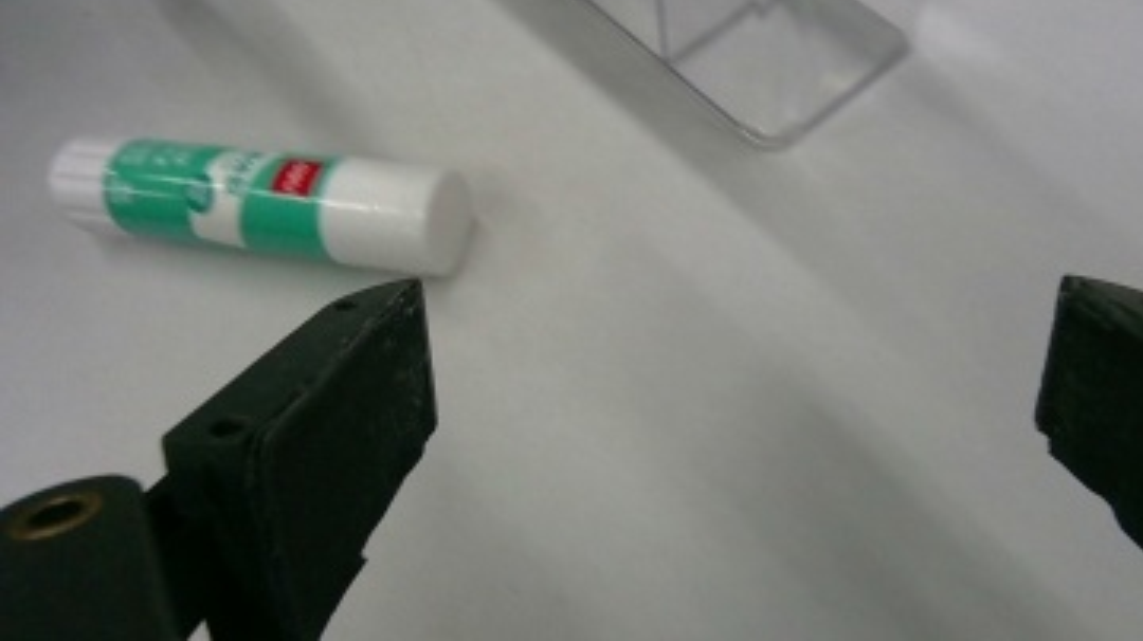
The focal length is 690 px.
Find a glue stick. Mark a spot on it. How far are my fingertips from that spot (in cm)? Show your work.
Where the fingertips would meet: pixel (726, 300), depth ≈ 11.2 cm
Glue stick: pixel (354, 211), depth ≈ 15.3 cm
Forward = object depth - fingertip depth = 15.3 - 11.2 = 4.1 cm
Right of the fingertips ≈ -7.9 cm
Down from the fingertips ≈ -1.7 cm
Distance = √(forward² + right² + down²) = √(4.1² + (-7.9)² + (-1.7)²) = 9.1 cm
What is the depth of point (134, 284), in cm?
17.5
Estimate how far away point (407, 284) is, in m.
0.087
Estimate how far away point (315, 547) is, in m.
0.065
